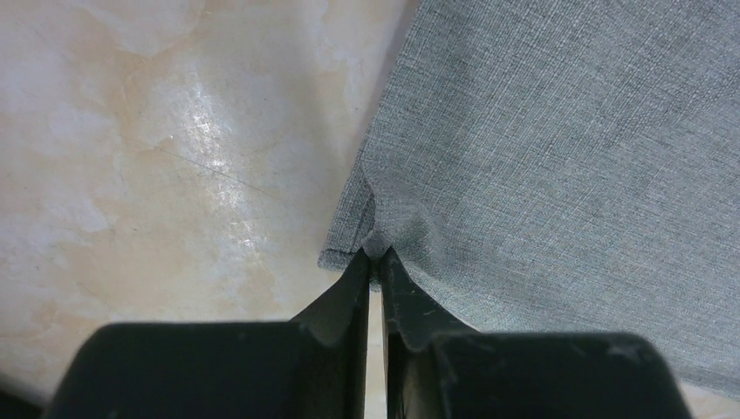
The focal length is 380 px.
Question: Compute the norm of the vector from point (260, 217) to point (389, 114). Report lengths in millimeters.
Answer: approx 62mm

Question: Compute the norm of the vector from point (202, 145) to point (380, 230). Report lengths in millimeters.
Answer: approx 69mm

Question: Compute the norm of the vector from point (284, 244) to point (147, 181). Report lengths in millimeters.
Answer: approx 54mm

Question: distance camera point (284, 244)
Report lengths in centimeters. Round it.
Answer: It's 15cm away.

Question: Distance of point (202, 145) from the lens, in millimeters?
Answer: Roughly 129mm from the viewpoint.

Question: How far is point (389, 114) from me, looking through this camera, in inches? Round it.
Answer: Roughly 5in from the viewpoint.

